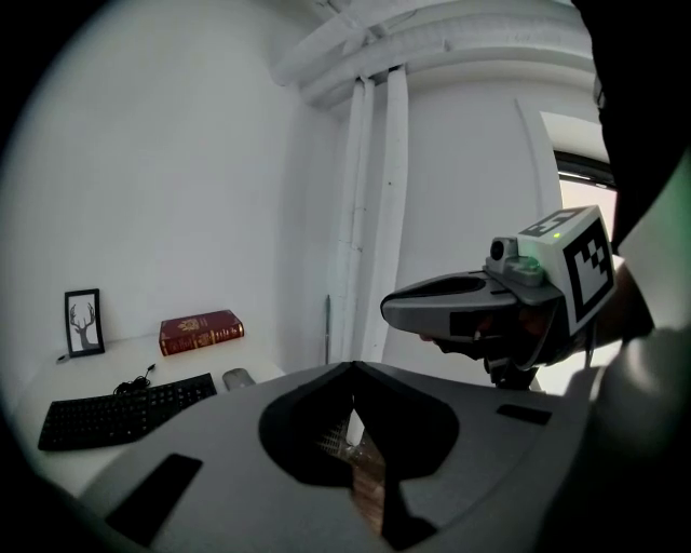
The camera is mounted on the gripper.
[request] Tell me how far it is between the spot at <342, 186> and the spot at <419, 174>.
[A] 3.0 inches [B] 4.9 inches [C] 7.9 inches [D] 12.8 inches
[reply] D
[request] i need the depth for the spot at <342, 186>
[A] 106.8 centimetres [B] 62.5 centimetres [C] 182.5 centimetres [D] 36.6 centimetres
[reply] B
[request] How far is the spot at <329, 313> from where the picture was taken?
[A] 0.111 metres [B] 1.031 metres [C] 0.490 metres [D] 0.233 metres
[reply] B
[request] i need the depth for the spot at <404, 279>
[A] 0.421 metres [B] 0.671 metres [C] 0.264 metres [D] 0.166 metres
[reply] B
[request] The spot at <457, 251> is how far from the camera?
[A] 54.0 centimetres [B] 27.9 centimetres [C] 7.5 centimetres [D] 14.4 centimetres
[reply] A
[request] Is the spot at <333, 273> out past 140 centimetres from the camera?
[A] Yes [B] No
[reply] B
